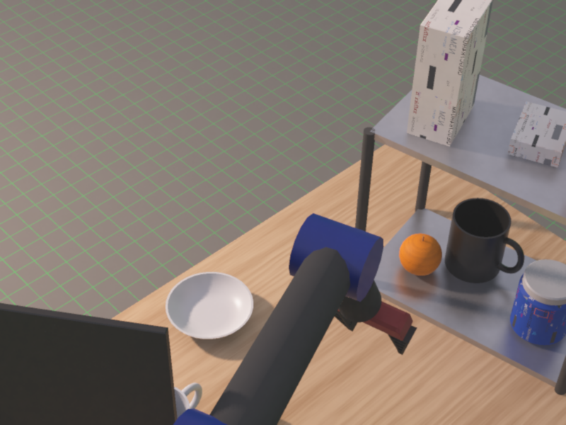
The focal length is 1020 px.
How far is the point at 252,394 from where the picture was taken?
0.90m

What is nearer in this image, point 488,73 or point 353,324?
point 353,324

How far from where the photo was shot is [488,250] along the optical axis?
59.41 inches

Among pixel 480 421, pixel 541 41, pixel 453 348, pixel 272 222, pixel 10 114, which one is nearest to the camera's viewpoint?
pixel 480 421

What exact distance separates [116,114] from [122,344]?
1984 mm

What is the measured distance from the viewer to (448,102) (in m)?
1.29

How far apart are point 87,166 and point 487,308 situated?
4.757 feet

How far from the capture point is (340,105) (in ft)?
9.48

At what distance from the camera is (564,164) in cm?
131.4

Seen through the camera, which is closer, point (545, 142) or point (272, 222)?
point (545, 142)

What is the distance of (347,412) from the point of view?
1.40 m

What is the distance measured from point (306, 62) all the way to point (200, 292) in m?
1.60

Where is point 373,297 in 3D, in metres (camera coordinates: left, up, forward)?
(-0.104, -0.098, 1.177)

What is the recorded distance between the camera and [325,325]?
3.310ft

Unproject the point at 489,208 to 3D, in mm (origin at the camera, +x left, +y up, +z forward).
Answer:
(-315, 6, 1559)

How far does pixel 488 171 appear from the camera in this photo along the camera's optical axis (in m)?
1.30

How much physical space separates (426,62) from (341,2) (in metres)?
2.06
